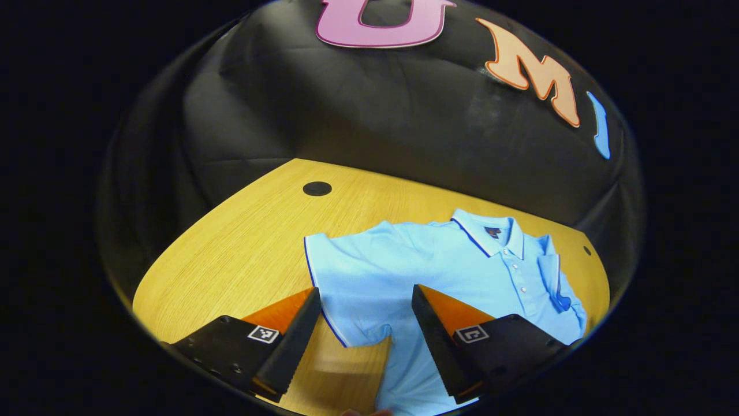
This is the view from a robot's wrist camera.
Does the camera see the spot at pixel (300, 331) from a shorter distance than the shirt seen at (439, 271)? yes
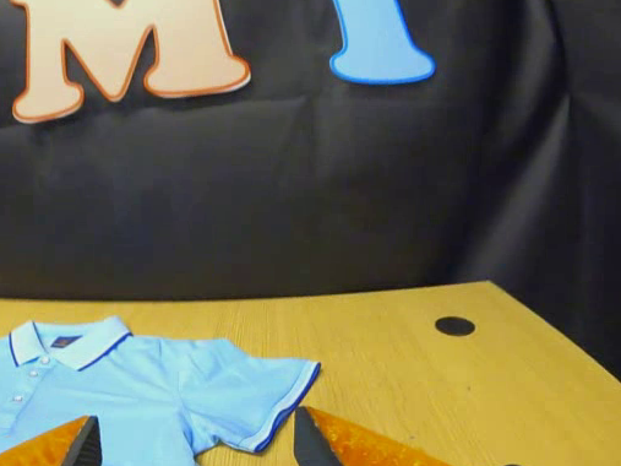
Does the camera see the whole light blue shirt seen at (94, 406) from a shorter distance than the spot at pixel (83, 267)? yes
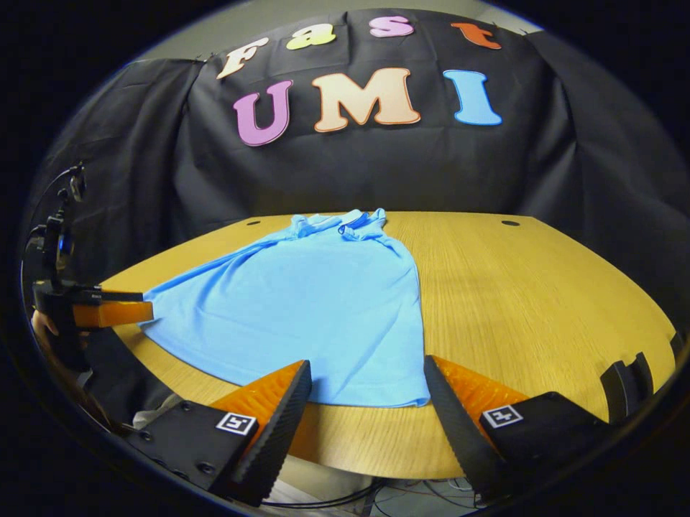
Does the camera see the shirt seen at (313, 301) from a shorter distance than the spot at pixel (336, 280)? yes
